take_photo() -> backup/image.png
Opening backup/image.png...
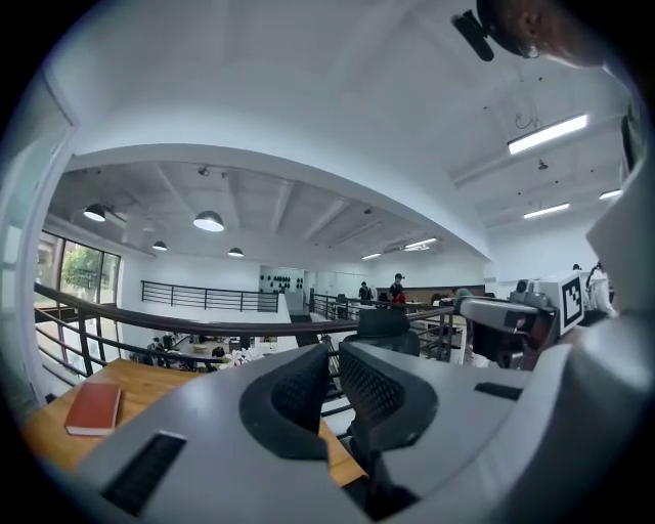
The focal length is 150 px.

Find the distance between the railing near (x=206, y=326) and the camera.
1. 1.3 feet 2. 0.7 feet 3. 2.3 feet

3.

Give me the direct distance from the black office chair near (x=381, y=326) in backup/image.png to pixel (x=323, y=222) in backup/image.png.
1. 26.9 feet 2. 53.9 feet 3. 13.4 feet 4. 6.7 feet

3.

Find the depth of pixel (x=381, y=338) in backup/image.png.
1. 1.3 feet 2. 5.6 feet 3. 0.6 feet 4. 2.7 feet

4.

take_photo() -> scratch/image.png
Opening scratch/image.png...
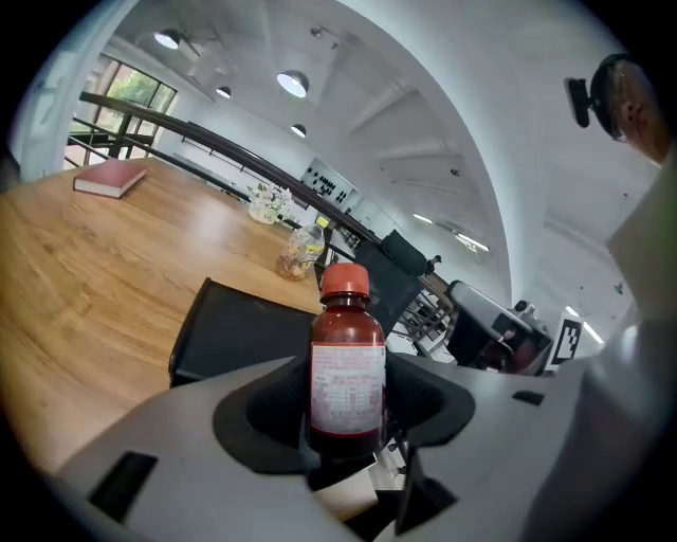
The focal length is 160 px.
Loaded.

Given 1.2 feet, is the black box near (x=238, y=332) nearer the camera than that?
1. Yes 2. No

1.

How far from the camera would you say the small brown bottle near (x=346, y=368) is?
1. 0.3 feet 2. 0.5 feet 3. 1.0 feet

1.

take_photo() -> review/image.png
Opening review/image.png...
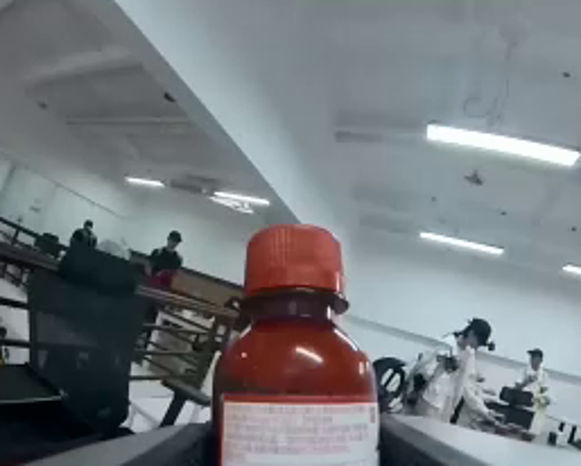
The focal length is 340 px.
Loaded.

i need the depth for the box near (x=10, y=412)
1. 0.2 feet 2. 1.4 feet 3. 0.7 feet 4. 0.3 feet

2.

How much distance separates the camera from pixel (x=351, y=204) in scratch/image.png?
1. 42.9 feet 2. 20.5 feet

2.

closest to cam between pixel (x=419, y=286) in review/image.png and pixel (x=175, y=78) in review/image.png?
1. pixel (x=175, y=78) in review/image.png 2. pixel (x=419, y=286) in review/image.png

1.

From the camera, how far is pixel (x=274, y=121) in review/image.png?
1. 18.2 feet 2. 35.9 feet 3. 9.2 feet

3.

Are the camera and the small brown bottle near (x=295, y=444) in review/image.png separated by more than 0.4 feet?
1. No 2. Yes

1.

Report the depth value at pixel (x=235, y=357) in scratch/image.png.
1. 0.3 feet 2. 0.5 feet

2.

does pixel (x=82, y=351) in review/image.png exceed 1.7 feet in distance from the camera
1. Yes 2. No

1.

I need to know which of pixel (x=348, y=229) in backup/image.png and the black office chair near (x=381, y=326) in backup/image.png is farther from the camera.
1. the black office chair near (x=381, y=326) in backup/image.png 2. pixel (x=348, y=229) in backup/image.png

2.

